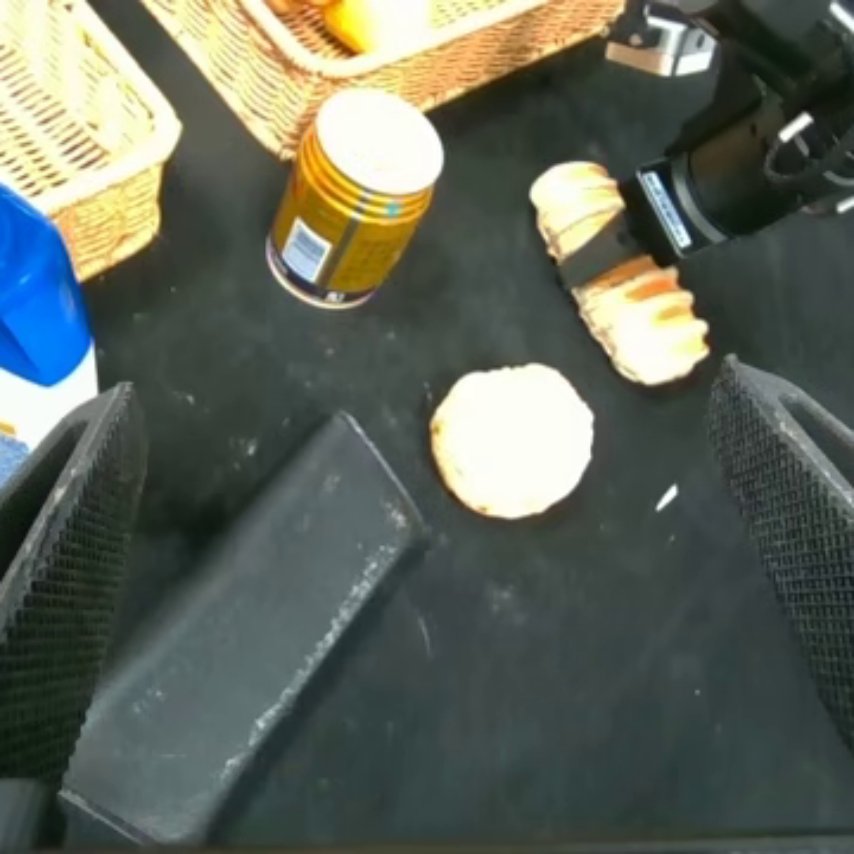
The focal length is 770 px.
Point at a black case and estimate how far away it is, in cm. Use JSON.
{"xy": [252, 629], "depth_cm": 28.9}
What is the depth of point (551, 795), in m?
0.335
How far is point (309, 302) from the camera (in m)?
0.398
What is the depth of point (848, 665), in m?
0.092
